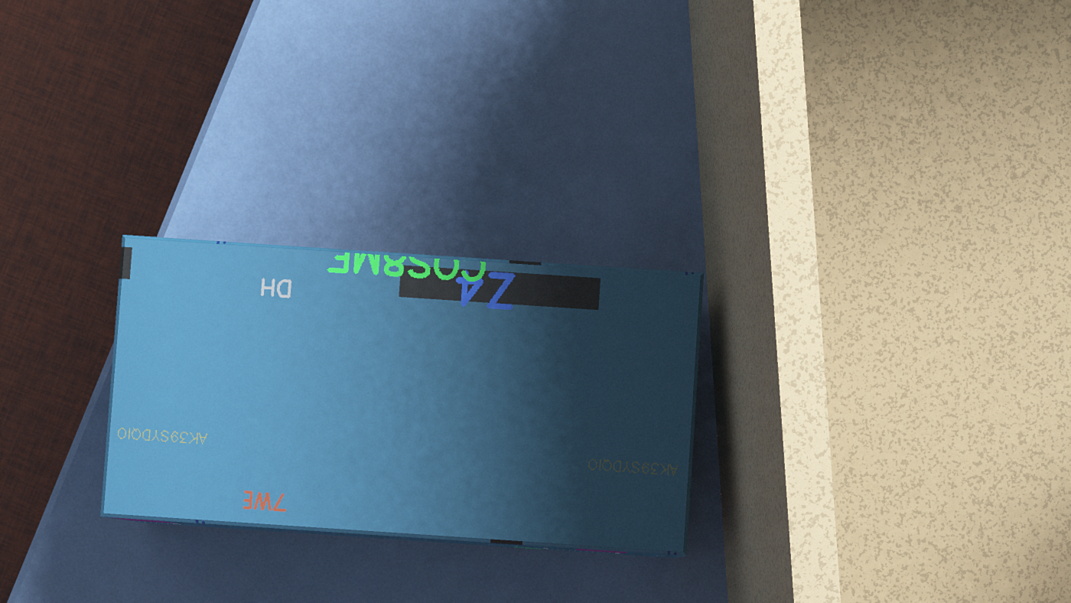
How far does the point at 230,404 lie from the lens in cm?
71.3

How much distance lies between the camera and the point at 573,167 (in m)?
0.79

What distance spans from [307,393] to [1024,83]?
0.20 m

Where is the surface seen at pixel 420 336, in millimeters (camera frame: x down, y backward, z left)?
(8, -714, 26)

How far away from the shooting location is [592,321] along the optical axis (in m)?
0.71

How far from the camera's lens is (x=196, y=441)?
71.2 cm

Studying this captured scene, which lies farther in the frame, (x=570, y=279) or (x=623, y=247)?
(x=623, y=247)

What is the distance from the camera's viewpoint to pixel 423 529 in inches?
27.94

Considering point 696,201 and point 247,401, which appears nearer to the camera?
point 247,401

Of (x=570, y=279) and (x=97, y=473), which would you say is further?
(x=97, y=473)

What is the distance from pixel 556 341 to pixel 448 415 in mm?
29

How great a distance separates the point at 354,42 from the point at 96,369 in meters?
0.70

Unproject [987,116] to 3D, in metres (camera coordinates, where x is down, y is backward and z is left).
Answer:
(-0.046, -0.791, -0.113)

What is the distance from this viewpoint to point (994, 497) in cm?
78.2

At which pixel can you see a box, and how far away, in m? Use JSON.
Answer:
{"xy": [403, 396], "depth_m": 0.712}

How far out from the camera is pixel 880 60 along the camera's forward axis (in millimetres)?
792

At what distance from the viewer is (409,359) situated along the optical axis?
2.340ft

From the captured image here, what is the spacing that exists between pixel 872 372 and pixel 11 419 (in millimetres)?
758
